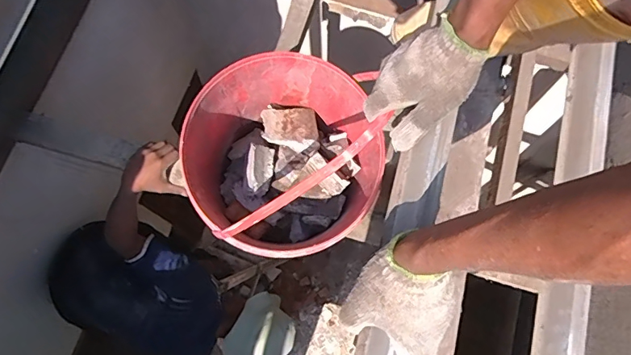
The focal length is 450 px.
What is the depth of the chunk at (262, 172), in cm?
81.3
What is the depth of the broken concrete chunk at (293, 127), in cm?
87.1
